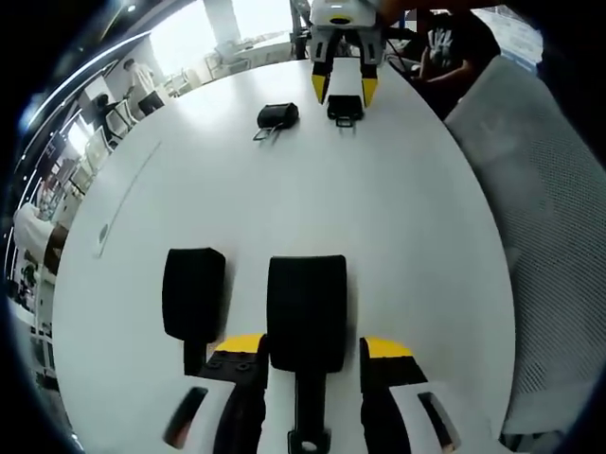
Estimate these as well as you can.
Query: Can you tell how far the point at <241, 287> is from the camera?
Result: About 6.3 in
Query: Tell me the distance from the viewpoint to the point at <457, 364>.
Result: About 4.1 in
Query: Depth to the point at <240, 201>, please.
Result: About 7.9 in
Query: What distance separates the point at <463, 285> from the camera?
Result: About 5.2 in
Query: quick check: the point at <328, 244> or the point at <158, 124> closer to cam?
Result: The point at <328, 244>
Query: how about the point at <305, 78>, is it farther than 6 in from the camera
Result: Yes
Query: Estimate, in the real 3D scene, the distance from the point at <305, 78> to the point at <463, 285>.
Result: About 19.4 in
